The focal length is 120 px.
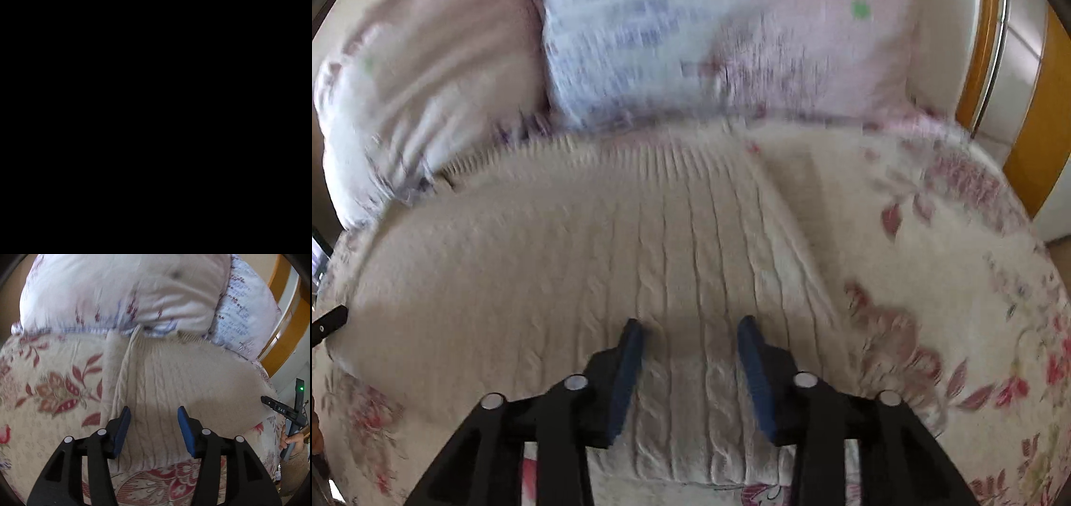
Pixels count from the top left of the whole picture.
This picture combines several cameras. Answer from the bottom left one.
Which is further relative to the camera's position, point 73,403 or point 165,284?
point 165,284

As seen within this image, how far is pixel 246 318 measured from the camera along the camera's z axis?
0.278 m

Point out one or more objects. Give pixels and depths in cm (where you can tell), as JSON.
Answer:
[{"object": "pale pink pillow", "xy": [120, 292], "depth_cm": 15.5}, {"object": "bluish printed pillow", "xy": [246, 318], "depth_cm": 27.8}, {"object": "cream cable-knit sweater", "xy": [174, 385]}, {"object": "floral bedspread", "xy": [48, 389]}]

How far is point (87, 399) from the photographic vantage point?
0.133 m

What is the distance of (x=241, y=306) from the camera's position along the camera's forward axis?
0.255 meters

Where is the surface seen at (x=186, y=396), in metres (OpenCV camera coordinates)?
(0.044, 0.023, 0.160)

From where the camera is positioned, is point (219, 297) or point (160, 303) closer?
point (160, 303)

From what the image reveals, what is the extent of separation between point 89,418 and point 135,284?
8.39 inches

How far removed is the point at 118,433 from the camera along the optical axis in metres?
0.077

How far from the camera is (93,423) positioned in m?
0.118

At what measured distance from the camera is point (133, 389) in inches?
5.46

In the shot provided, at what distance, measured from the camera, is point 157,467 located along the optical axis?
0.338ft

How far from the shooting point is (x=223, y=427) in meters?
0.144

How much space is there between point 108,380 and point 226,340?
0.385 metres

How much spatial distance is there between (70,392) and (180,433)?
146 millimetres

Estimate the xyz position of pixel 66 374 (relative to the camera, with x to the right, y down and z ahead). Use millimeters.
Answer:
(-131, -9, 142)

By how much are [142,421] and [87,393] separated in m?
0.081

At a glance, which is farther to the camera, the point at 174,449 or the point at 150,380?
the point at 150,380
